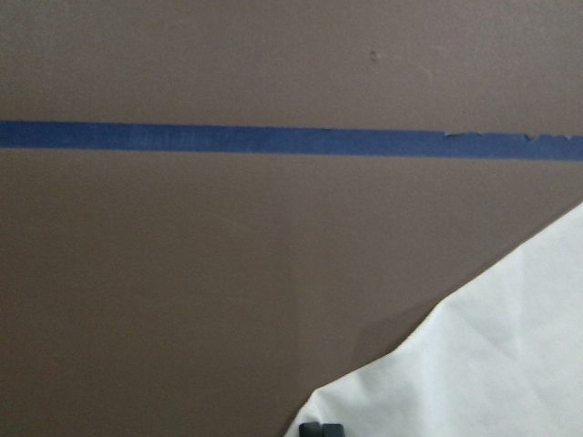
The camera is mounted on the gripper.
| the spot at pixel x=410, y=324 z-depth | 0.16 m |
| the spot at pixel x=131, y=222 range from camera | 0.16 m |
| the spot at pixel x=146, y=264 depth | 0.16 m |
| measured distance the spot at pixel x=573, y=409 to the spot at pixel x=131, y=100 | 0.20 m |
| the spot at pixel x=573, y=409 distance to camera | 0.16 m |
